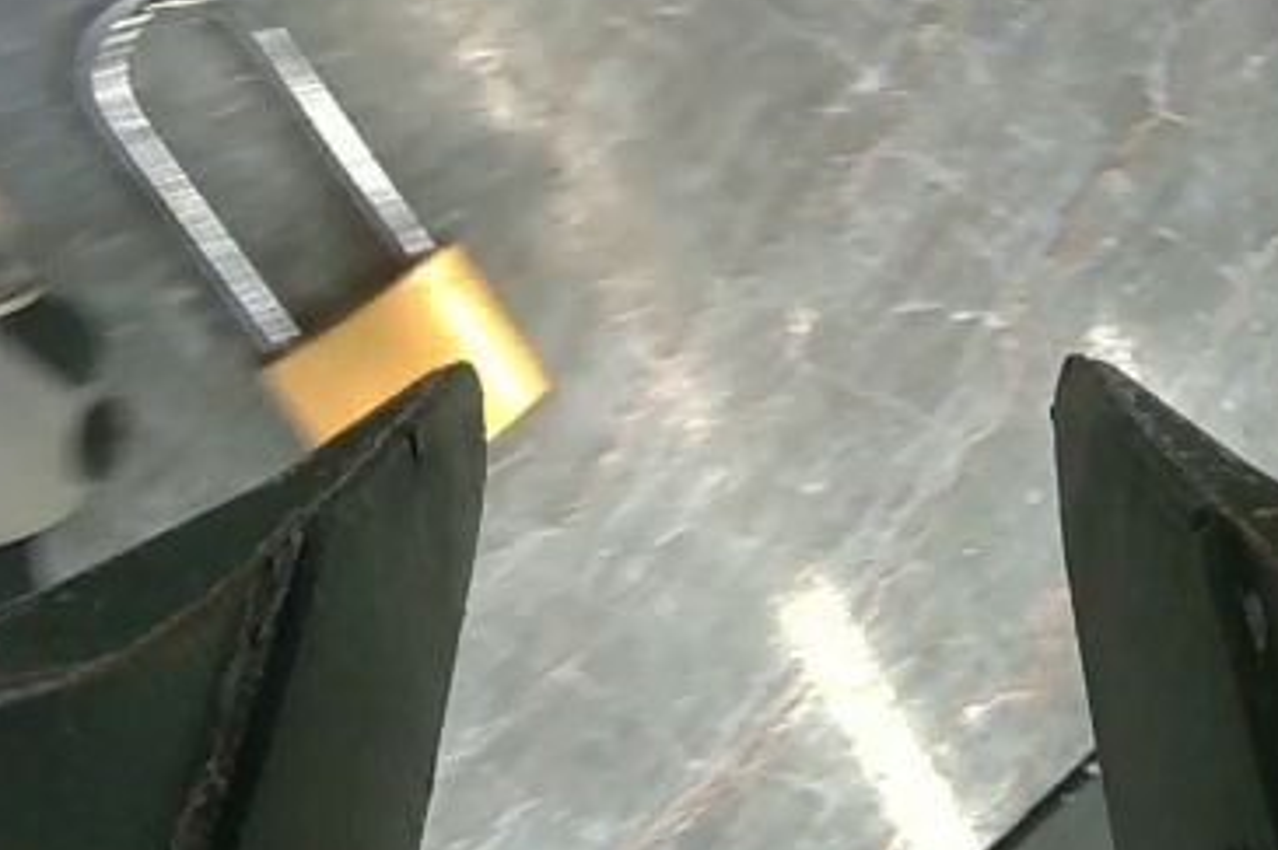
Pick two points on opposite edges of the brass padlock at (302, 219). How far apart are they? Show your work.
Actual span ≈ 2.6 cm
Edges: (211, 280), (380, 168)
Apparent span = √((380 − 211)² + (280 − 168)²) = 203 px
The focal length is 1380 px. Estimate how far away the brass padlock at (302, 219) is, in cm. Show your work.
Depth = focal length × actual span ÷ apparent span = 1380 × 2.6 ÷ 203 = 17.7 cm
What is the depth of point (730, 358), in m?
0.222
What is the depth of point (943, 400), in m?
0.245
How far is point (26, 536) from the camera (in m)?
0.156
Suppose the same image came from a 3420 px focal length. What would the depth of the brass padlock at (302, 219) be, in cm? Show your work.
Depth = focal length × actual span ÷ apparent span = 3420 × 2.6 ÷ 203 = 43.8 cm
